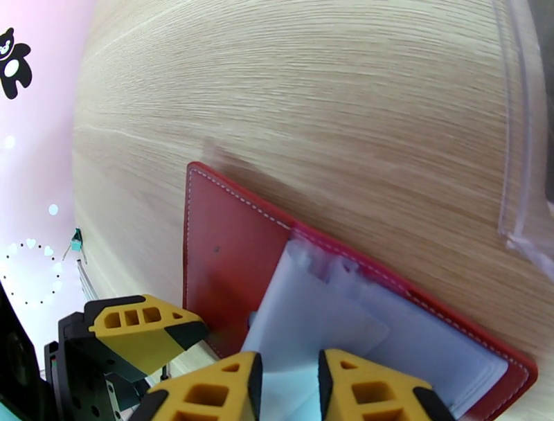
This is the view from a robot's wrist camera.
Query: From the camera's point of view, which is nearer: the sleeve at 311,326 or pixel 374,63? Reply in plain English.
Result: The nearer to the camera, of the sleeve at 311,326 and pixel 374,63, is pixel 374,63.
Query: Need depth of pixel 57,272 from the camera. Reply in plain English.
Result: The camera sees pixel 57,272 at a depth of 46.2cm.
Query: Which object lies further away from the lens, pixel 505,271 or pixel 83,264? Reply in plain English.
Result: Of pixel 505,271 and pixel 83,264, the more remote from the camera is pixel 83,264.
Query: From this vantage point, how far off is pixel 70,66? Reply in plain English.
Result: The depth of pixel 70,66 is 34.4cm.
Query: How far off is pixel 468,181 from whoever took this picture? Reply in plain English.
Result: Measured from the camera, pixel 468,181 is 6.5cm away.
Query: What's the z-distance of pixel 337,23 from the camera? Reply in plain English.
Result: In camera coordinates, pixel 337,23 has a depth of 7.8cm.
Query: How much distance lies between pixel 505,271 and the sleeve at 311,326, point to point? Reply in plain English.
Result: In the real scene, pixel 505,271 and the sleeve at 311,326 are separated by 6.6cm, point to point.
